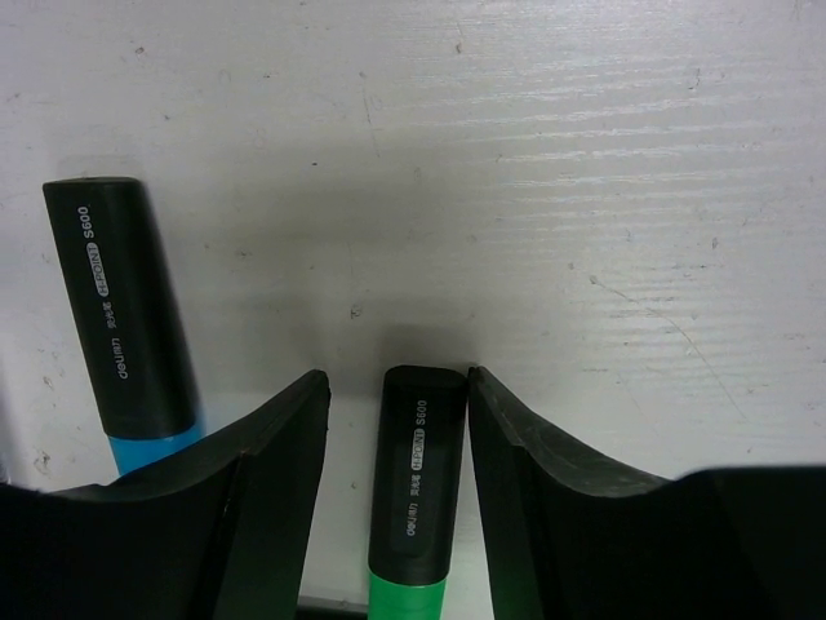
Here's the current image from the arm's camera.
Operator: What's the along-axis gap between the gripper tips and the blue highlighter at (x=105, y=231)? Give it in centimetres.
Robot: 1.6 cm
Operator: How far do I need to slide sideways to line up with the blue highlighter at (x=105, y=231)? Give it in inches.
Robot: left by 2.8 in
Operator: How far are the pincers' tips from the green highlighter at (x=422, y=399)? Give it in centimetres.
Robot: 1.2 cm
